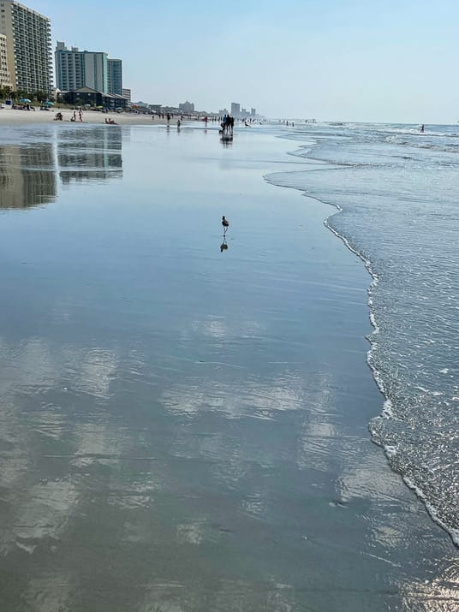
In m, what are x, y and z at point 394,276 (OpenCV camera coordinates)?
(2.48, -0.45, 8.35)

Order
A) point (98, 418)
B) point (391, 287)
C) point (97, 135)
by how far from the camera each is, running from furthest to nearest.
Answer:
point (97, 135)
point (391, 287)
point (98, 418)

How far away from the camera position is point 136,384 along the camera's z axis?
14.7 ft

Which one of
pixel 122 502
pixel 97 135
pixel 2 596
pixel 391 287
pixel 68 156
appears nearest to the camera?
pixel 2 596

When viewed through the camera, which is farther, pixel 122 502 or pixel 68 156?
pixel 68 156

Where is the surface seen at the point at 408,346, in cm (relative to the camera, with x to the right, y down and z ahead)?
(183, 42, 567)

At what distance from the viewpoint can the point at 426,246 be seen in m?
10.4

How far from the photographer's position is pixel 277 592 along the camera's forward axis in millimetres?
2557

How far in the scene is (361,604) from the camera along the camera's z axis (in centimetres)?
253

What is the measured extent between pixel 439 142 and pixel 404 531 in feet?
222

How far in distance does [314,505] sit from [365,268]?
20.0 feet

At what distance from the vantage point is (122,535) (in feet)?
9.28

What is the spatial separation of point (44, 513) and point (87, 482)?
35cm

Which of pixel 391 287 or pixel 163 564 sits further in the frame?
pixel 391 287

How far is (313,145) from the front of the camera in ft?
167

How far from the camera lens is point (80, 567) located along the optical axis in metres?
2.60

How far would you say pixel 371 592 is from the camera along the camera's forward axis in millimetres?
2598

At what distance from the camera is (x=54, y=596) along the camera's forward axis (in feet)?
7.97

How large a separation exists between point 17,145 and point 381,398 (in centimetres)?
3024

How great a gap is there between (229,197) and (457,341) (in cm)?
1033

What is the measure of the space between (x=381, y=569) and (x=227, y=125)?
57.5m

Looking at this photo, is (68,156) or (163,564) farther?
(68,156)

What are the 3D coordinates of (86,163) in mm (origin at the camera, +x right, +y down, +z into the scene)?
(-6007, -6005, 23114)
